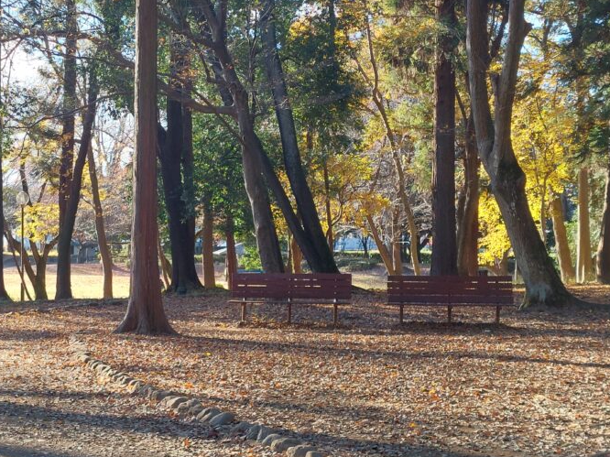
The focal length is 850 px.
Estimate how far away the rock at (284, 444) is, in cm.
593.6
